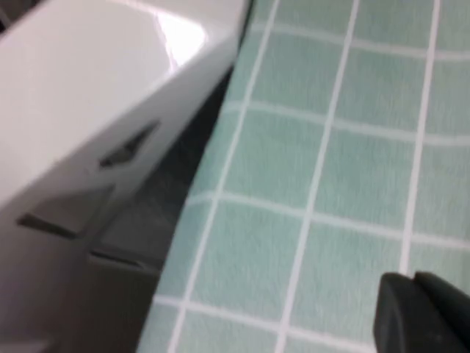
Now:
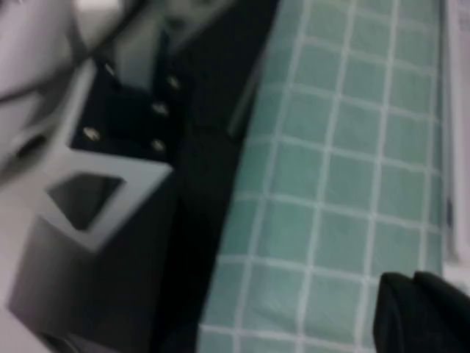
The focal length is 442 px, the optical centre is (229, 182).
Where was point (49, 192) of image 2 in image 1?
out of view
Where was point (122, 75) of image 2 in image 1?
out of view
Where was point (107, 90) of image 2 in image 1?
out of view
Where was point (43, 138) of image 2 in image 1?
out of view
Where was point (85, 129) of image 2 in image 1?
out of view
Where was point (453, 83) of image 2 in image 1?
out of view
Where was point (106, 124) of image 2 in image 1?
out of view
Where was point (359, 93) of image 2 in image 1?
out of view
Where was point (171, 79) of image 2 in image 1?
out of view
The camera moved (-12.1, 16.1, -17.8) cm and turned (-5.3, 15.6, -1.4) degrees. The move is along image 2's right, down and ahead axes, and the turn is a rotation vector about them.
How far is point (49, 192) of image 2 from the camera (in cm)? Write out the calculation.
Match in image 1: out of view, so can't triangulate
Estimated depth ≈ 29.8 cm
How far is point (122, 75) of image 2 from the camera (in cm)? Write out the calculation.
Match in image 1: out of view, so can't triangulate
Estimated depth ≈ 28.4 cm
